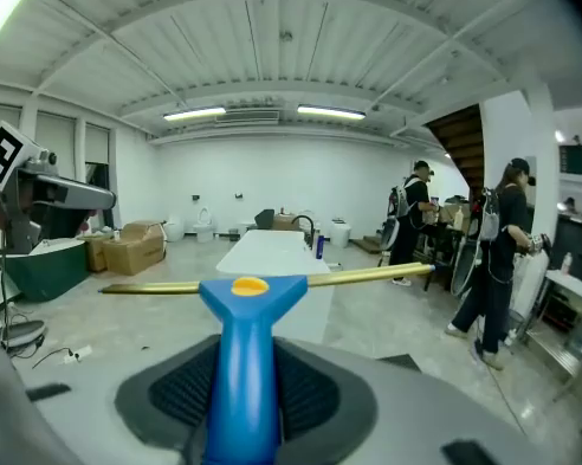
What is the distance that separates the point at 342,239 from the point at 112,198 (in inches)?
161.64

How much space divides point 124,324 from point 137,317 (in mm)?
141

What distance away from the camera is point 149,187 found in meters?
3.410

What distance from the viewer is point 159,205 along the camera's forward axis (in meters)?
3.803

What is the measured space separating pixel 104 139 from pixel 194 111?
1.975 m

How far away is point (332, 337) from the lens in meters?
1.325

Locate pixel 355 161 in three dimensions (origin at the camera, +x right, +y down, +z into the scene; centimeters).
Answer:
(155.1, -166.9, 417.5)

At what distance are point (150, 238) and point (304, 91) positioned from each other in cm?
320.2

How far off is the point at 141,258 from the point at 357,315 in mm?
2823

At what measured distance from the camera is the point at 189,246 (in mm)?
3306

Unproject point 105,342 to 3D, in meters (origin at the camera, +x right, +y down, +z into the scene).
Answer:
(-1.383, 0.840, 0.746)

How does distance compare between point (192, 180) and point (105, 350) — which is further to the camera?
point (192, 180)

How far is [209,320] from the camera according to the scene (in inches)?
52.53

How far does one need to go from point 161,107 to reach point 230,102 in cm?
127.0

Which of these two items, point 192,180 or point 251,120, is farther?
point 192,180

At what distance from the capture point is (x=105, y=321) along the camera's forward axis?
938 mm

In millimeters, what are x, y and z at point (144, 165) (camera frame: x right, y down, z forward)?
(-3265, -1689, 3177)

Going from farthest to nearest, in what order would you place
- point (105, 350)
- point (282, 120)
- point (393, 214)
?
point (282, 120)
point (393, 214)
point (105, 350)

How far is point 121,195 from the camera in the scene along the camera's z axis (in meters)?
2.580

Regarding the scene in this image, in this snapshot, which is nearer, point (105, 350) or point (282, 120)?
point (105, 350)

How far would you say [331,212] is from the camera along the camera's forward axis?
172.99 inches

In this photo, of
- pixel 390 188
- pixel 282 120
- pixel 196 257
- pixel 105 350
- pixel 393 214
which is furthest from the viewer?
pixel 390 188

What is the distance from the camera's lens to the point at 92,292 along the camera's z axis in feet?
3.989
